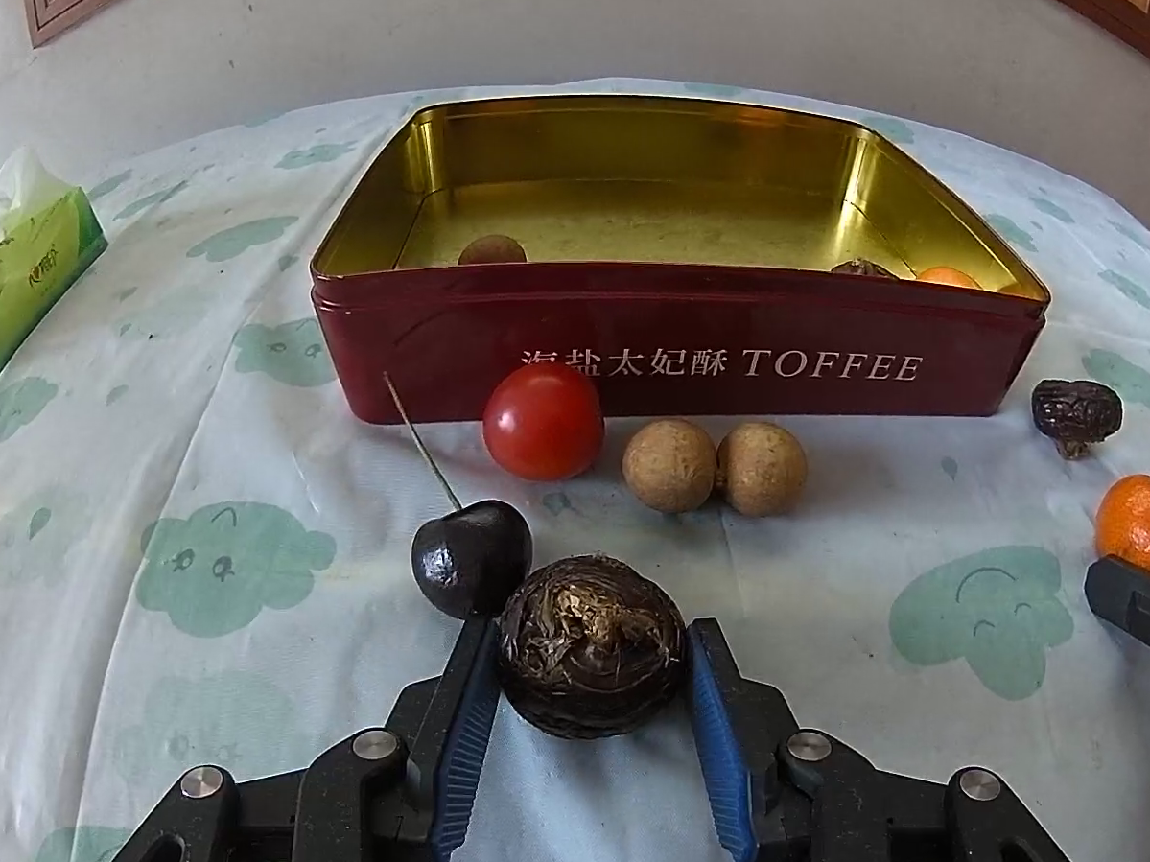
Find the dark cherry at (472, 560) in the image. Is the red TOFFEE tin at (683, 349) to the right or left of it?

right

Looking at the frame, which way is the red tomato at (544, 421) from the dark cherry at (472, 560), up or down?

up

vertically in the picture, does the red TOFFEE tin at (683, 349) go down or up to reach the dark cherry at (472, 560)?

down

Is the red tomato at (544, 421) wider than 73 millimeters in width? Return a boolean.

false

